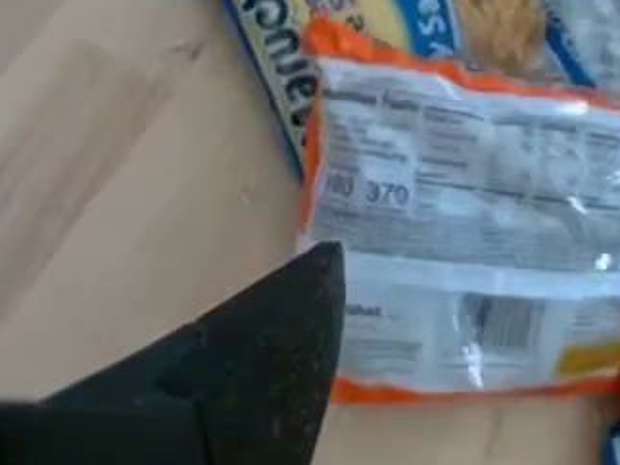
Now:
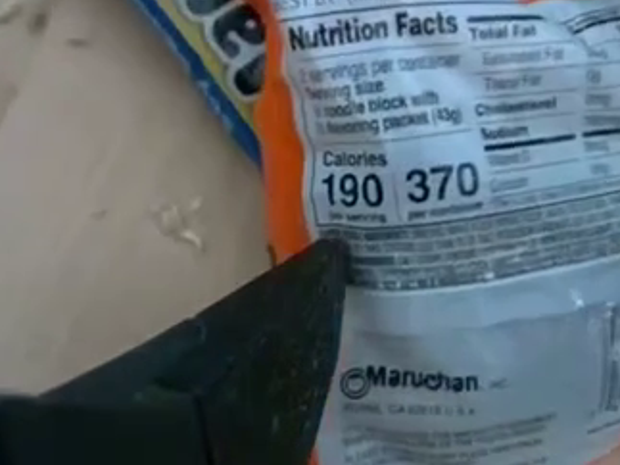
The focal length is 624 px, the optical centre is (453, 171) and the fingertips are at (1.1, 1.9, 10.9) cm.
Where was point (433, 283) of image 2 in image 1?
[365, 250]
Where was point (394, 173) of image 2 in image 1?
[361, 181]
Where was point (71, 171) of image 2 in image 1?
[190, 147]
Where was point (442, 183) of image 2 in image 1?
[386, 193]
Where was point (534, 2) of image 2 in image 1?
[470, 104]
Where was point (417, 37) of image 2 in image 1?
[392, 109]
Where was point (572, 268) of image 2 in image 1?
[450, 265]
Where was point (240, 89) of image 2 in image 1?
[293, 122]
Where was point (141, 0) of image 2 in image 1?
[250, 59]
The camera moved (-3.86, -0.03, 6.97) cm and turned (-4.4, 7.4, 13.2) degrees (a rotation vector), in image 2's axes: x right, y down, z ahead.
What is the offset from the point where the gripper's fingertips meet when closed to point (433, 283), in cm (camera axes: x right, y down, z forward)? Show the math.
Same point in image 1: (365, 250)
Lens distortion: small
Without the rotation = (365, 250) rotated by (4.4, -7.4, -13.2) degrees = (298, 231)
Disparity in x = 298 - 433 = -135 px
Pixels from centre = 298 - 453 = -155 px
Depth = (focal length * move right - pixels from centre * move ahead) / disparity = (624 * (-3.86) - (-155) * 6.97) / (-135) = (-2408.64 - (-1080.35)) / (-135) = -1328.29 / (-135) = 9.8 cm
Right of the camera = (x - centre x) * depth / focal length = (433 - 453) * 9.8 / 624 = -0.3 cm
Down from the camera = (y - centre y) * depth / focal length = (283 - 171) * 9.8 / 624 = 1.8 cm
From the fingertips = (right, down, depth) - fingertips = (-0.3, 1.8, 9.8) - (1.1, 1.9, 10.9) = (-1.4, -0.1, -1.1) cm
If I closed now, would that point be between the fingertips? yes
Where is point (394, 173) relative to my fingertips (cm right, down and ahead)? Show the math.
Same point in image 1: (361, 181)
Lens distortion: small
Without the rotation = (361, 181) rotated by (4.4, -7.4, -13.2) degrees = (277, 164)
Disparity in x = 277 - 394 = -117 px
Pixels from centre = 277 - 453 = -176 px
Depth = (focal length * move right - pixels from centre * move ahead) / disparity = (624 * (-3.86) - (-176) * 6.97) / (-117) = (-2408.64 - (-1226.72)) / (-117) = -1181.92 / (-117) = 10.1 cm
Right of the camera = (x - centre x) * depth / focal length = (394 - 453) * 10.1 / 624 = -1.0 cm
Down from the camera = (y - centre y) * depth / focal length = (173 - 171) * 10.1 / 624 = 0.0 cm
From the fingertips = (right, down, depth) - fingertips = (-1.0, 0.0, 10.1) - (1.1, 1.9, 10.9) = (-2.1, -1.9, -0.8) cm
If I closed now, would that point be between the fingertips? no
